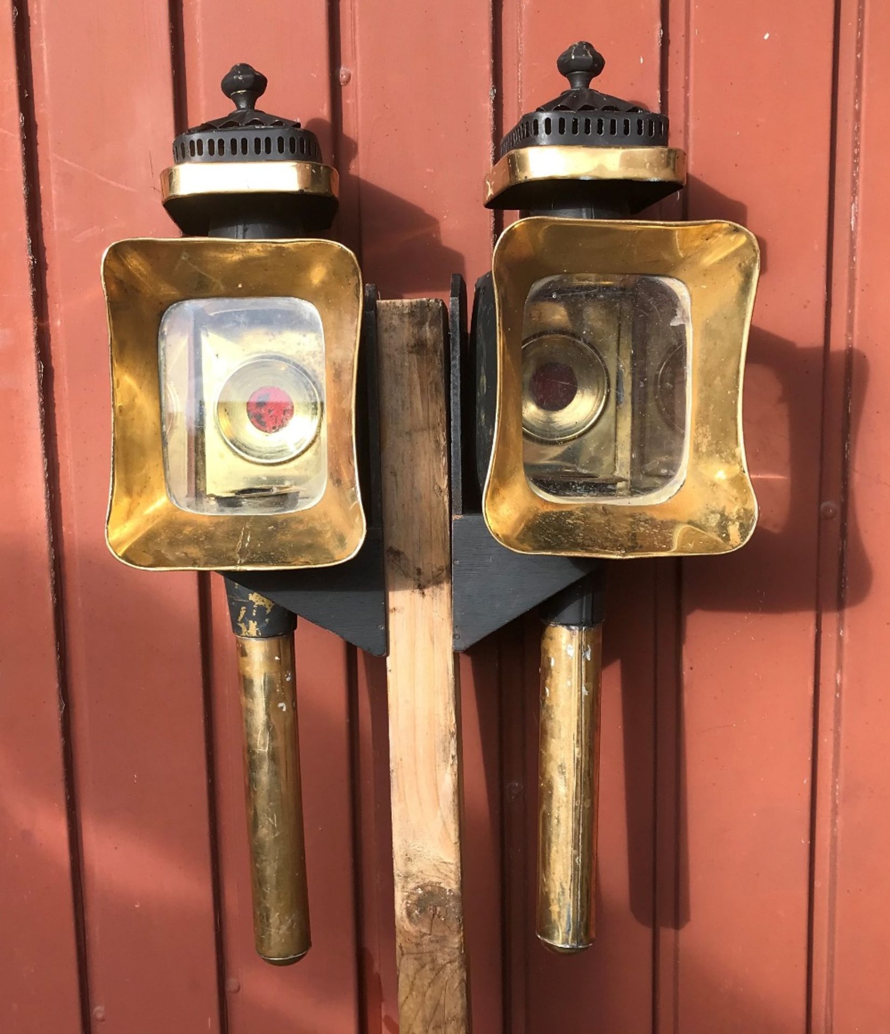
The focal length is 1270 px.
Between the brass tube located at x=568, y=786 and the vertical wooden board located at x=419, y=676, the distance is 10.3 centimeters.
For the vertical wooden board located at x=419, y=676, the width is 3.8 centimeters.
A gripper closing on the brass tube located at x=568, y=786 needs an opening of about 3.1 centimeters.
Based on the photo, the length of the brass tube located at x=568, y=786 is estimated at 18.0 centimeters.
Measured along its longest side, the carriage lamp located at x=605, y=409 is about 48.1 centimeters.
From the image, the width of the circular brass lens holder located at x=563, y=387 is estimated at 6.0 centimeters.
